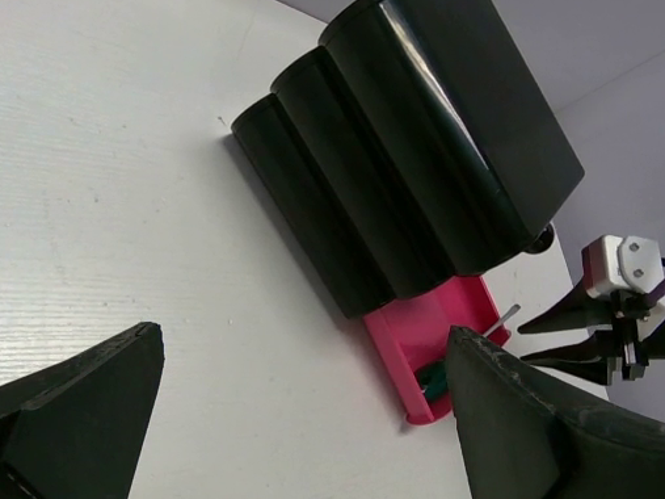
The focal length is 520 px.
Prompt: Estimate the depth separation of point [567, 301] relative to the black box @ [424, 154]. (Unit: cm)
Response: 13 cm.

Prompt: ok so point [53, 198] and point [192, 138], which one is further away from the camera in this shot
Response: Point [192, 138].

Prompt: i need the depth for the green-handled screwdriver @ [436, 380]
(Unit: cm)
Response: 46 cm.

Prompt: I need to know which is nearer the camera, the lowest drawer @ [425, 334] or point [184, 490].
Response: Point [184, 490].

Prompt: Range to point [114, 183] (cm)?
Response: 36 cm.

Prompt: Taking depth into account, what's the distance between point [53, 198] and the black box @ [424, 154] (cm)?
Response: 24 cm.

